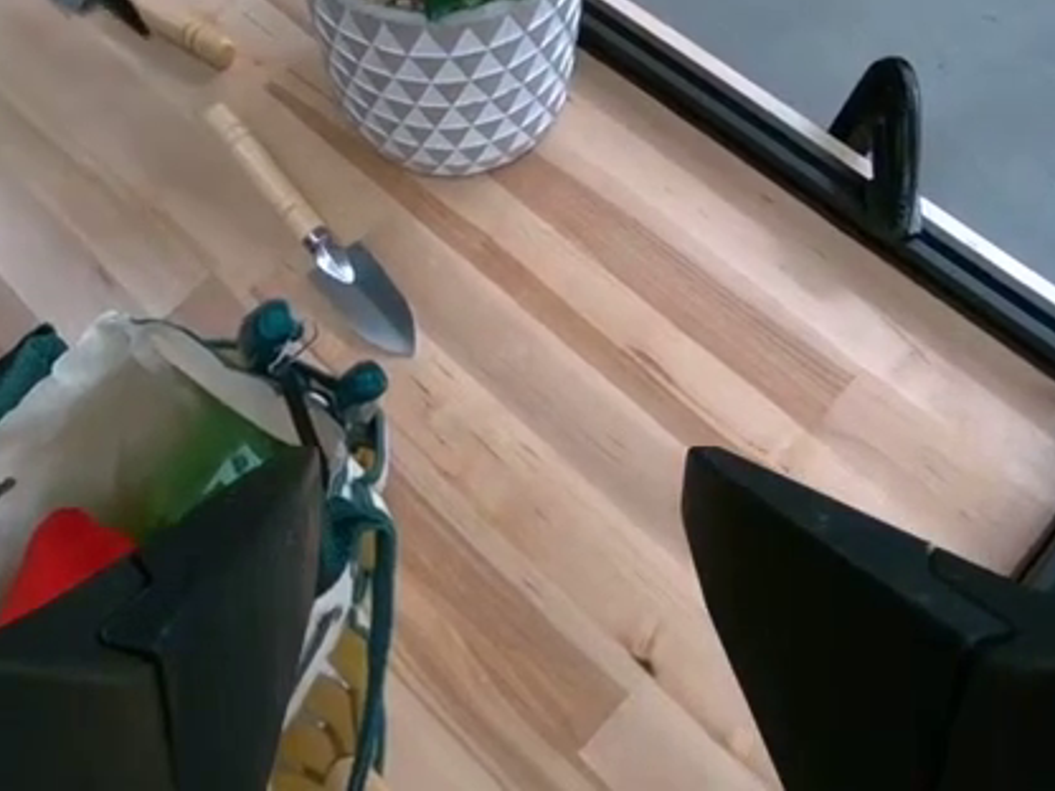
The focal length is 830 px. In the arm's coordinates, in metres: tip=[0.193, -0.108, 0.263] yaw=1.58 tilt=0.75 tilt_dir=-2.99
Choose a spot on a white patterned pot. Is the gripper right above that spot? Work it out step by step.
White patterned pot: at (455, 82)
Where the gripper would land: (542, 609)
Error right in the picture ~ -0.027 m
Error up in the picture ~ 0.213 m
Picture right, in the arm's axes = (cos(yaw), sin(yaw)) = (cos(1.58), sin(1.58)) = (-0.009, 1.000)
Picture up, in the arm's axes = (-sin(yaw), cos(yaw)) = (-1.000, -0.009)
Move = error right * picture right + error up * picture up = -0.027 * (-0.009, 1.000) + 0.213 * (-1.000, -0.009) = (-0.213, -0.029) m
Target = tip + move = (0.193, -0.108) + (-0.213, -0.029) = (-0.020, -0.137) m
Distance to move = sqrt((-0.213)**2 + (-0.029)**2) = 0.215 m
Lined up (within 0.02 m)? 0.215 >= 0.02, so no
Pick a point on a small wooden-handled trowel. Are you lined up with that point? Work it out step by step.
Small wooden-handled trowel: at (353, 282)
Where the gripper would land: (542, 609)
Error right in the picture ~ -0.090 m
Error up in the picture ~ 0.160 m
Picture right, in the arm's axes = (cos(yaw), sin(yaw)) = (cos(1.58), sin(1.58)) = (-0.009, 1.000)
Picture up, in the arm's axes = (-sin(yaw), cos(yaw)) = (-1.000, -0.009)
Move = error right * picture right + error up * picture up = -0.090 * (-0.009, 1.000) + 0.160 * (-1.000, -0.009) = (-0.159, -0.091) m
Target = tip + move = (0.193, -0.108) + (-0.159, -0.091) = (0.034, -0.199) m
Distance to move = sqrt((-0.159)**2 + (-0.091)**2) = 0.183 m
Lined up (within 0.02 m)? 0.183 >= 0.02, so no
